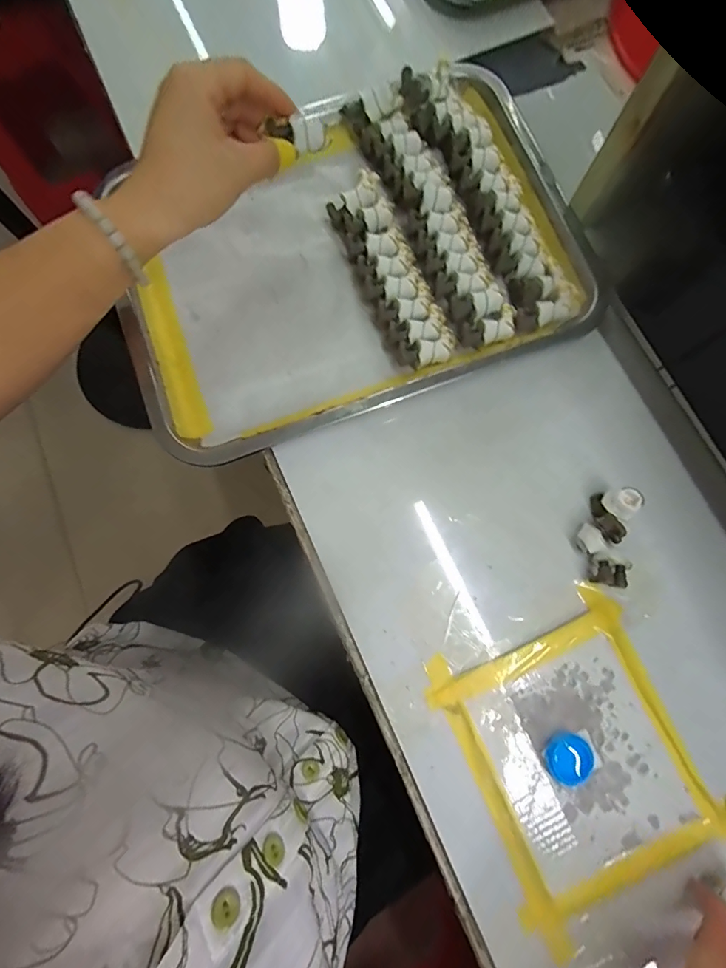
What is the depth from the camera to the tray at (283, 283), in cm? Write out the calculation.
Opposite edges: (126, 344), (558, 187)
Physical size across the line of sight: about 35.5 cm
Size in pixels = sqrt((558 - 126)^2 + (344 - 187)^2) = 460 px
Focal length: about 410 px
Depth = focal length * physical size / size in pixels = 410 * 35.5 / 460 = 31.6 cm
